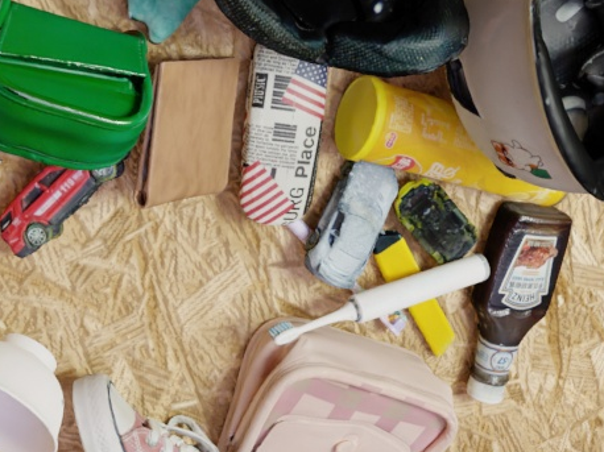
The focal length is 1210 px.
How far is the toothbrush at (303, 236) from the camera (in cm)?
106.6
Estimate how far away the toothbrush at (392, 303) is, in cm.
105.6
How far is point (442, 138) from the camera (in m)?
1.01
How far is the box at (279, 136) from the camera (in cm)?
98.9
